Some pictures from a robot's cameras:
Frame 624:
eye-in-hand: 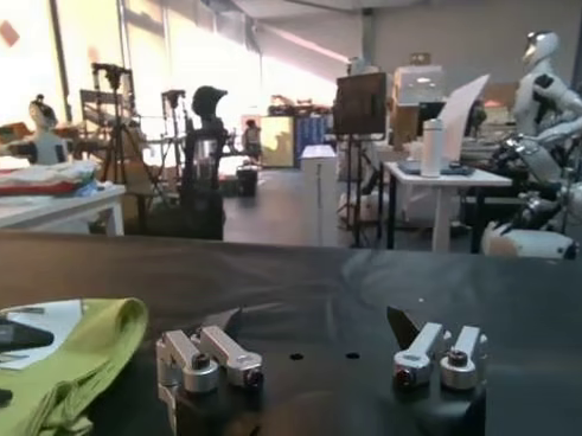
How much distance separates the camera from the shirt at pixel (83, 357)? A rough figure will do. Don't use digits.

thirty-two centimetres

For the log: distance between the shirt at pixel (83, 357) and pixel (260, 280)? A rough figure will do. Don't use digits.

twenty-five centimetres

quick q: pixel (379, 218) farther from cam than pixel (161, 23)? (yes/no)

no

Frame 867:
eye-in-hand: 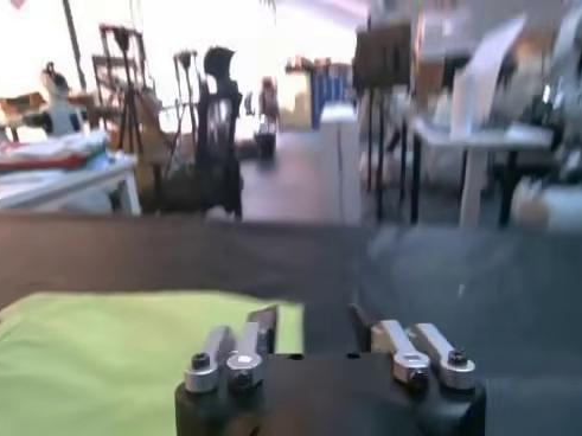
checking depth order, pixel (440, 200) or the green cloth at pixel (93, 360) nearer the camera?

the green cloth at pixel (93, 360)

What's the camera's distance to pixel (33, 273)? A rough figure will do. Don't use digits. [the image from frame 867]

forty-nine centimetres

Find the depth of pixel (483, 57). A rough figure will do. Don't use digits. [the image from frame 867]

two hundred thirty-five centimetres

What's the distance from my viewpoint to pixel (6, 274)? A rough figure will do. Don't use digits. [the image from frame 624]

fifty-six centimetres

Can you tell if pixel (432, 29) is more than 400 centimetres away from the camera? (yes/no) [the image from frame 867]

yes

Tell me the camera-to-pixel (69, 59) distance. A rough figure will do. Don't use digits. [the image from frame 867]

four hundred fifty-seven centimetres

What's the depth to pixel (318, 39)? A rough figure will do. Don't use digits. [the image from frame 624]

seven hundred eight centimetres

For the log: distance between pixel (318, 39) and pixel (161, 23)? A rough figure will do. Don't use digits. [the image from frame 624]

two hundred sixty-nine centimetres

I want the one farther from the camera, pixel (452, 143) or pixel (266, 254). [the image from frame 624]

pixel (452, 143)

